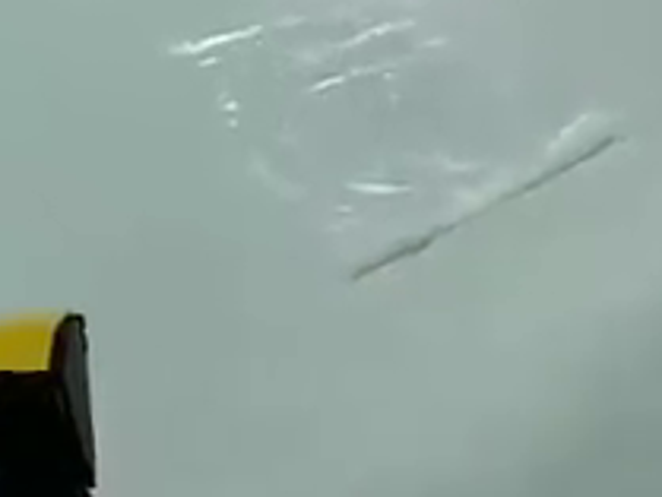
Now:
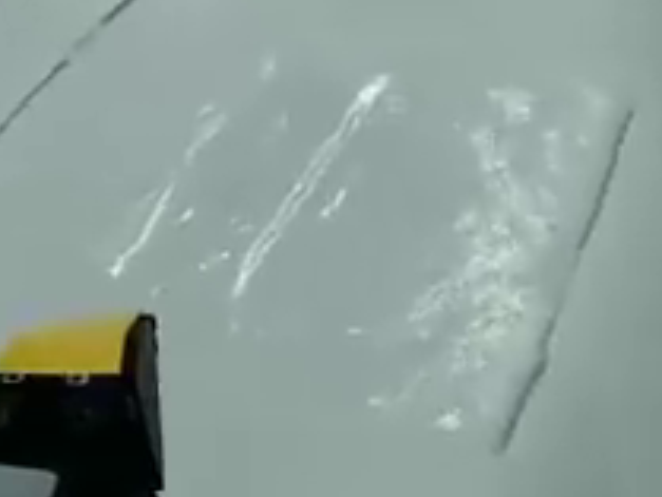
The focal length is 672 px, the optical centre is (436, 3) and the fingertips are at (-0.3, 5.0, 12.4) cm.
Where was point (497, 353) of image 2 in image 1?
[395, 224]
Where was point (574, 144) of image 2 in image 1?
[558, 133]
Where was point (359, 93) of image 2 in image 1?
[422, 41]
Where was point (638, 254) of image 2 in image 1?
[552, 216]
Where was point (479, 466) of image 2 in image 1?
[332, 278]
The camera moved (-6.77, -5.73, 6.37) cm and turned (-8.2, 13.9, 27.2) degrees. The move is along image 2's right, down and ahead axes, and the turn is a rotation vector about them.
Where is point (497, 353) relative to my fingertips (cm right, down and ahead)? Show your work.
Match in image 1: (395, 224)
Lens distortion: too large to triangulate
Depth ~ 21.5 cm
Right of the camera ~ 2.2 cm
Down from the camera ~ 12.5 cm
From the fingertips = (right, down, depth) - fingertips = (2.2, 12.5, 21.5) - (-0.3, 5.0, 12.4) = (2.5, 7.5, 9.1) cm
Between the fingers? no
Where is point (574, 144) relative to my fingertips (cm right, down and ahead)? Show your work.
Match in image 1: (558, 133)
Lens distortion: small
Corrected for the turn = (558, 133) rotated by (8.2, -13.9, -27.2) degrees = (421, 7)
Parallax in x = 421 - 574 = -153 px
Pixels from centre = 421 - 436 = -15 px
Depth = (focal length * move right - pixels from centre * move ahead) / parallax = (672 * (-6.77) - (-15) * 6.37) / (-153) = (-4549.44 - (-95.55)) / (-153) = -4453.89 / (-153) = 29.1 cm
Right of the camera ~ 6.2 cm
Down from the camera ~ 6.3 cm
From the fingertips = (right, down, depth) - fingertips = (6.2, 6.3, 29.1) - (-0.3, 5.0, 12.4) = (6.5, 1.3, 16.7) cm
Between the fingers? no
